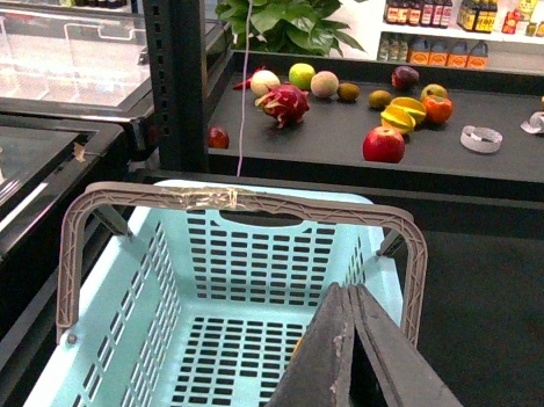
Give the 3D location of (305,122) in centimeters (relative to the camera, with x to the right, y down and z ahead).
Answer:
(9.5, -22.5, 128.9)

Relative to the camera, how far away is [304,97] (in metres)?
1.24

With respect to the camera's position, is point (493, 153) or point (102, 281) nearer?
point (102, 281)

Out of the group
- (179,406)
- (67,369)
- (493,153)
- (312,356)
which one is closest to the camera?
(312,356)

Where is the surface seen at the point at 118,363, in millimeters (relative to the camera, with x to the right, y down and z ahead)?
(-147, 154, 451)

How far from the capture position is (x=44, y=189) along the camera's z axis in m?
0.65

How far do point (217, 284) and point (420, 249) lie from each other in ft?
1.23

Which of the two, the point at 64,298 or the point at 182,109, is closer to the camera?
the point at 64,298

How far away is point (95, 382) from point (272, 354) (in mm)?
266

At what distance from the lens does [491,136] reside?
3.980 ft

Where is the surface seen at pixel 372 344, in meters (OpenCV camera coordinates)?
(0.017, 0.024, 0.076)

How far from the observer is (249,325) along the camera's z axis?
2.158 ft

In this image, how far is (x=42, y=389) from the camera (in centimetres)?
35.1

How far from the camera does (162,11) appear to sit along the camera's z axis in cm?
72.7

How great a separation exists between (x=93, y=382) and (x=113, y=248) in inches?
5.00

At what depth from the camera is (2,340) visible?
0.53 metres

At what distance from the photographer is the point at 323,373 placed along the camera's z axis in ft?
0.23

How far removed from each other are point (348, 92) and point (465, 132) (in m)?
0.38

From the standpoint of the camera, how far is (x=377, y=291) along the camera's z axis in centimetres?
47.0

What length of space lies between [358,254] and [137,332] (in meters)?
0.27

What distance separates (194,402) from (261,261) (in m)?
0.20

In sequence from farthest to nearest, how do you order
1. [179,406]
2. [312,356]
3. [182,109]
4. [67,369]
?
[182,109], [179,406], [67,369], [312,356]

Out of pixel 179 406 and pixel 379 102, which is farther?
pixel 379 102
